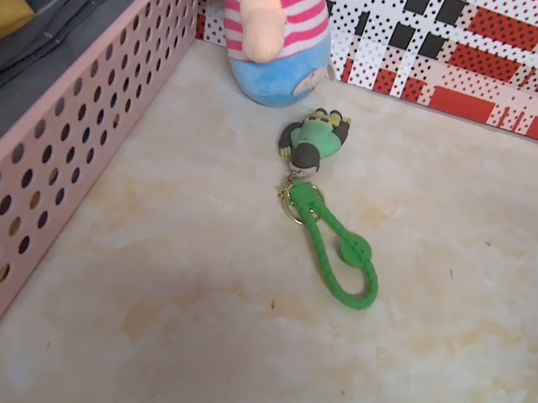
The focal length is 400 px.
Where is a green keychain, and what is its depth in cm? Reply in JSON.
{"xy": [314, 138], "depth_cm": 28.7}
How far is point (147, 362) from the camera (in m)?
0.201
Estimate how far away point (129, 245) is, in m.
0.231
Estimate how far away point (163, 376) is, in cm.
19.9
